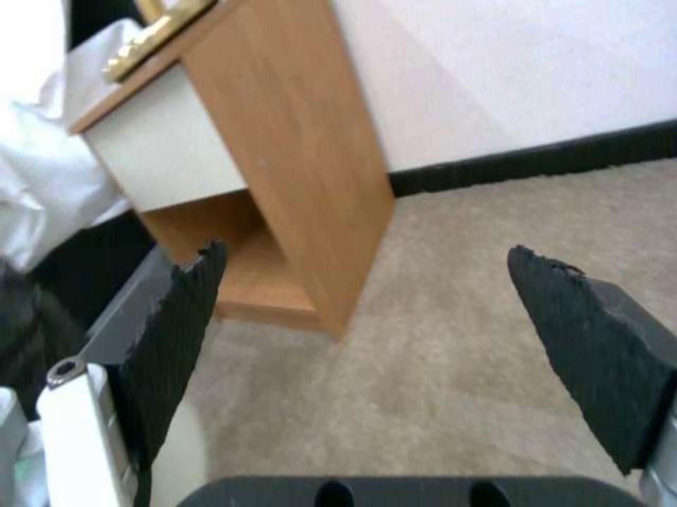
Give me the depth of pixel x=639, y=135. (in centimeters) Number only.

52.8

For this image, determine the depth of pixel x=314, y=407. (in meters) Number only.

0.576

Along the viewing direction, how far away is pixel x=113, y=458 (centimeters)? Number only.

6.1

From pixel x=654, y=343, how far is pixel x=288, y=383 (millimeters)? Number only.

610

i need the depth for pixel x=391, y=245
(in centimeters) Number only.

72.4

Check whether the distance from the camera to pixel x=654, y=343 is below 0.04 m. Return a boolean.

False

